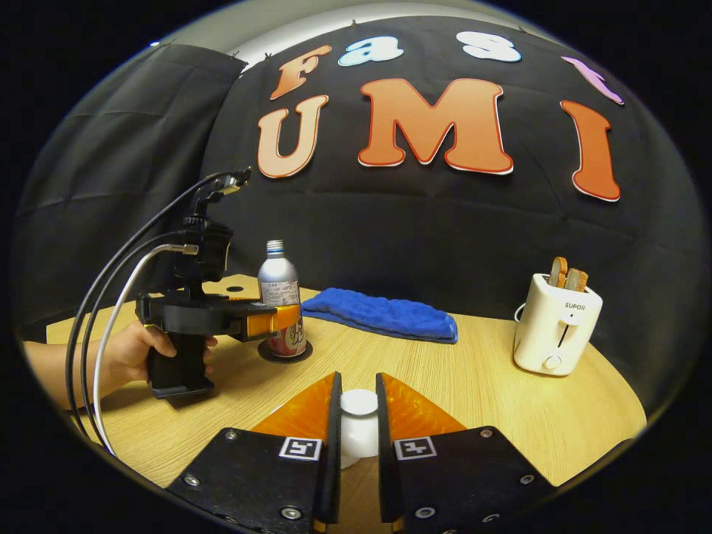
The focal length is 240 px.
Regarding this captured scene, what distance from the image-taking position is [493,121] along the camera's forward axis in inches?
14.38

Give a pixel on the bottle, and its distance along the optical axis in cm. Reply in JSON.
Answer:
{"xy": [280, 285], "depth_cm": 29.0}

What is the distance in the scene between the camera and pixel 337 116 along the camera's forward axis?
55.5cm

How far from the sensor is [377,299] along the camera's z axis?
0.59 m

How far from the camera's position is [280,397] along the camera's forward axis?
0.26 m

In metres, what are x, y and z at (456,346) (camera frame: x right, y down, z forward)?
(0.198, 0.177, 0.414)

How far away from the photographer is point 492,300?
0.51m

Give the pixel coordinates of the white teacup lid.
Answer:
(360, 403)

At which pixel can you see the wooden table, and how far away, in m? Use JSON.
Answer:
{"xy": [472, 379], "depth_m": 0.301}

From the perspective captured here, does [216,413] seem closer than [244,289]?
Yes

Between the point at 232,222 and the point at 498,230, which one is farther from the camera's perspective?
the point at 232,222

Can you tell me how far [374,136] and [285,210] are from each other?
0.36 m

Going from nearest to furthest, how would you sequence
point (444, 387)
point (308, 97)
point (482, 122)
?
point (444, 387), point (482, 122), point (308, 97)

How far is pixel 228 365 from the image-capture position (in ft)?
1.01

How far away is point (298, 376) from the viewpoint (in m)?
0.31

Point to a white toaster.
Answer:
(557, 325)

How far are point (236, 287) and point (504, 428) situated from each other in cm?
76.5

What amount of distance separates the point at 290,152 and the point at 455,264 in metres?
0.61

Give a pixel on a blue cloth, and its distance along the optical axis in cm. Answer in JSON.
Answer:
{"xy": [383, 315], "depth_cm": 49.2}

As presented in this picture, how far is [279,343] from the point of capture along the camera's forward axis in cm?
33.8

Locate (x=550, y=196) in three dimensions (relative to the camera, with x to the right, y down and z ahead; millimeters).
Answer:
(417, -175, 360)

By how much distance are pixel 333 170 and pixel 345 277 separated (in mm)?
339

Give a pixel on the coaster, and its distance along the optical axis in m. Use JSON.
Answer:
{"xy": [265, 355], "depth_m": 0.348}
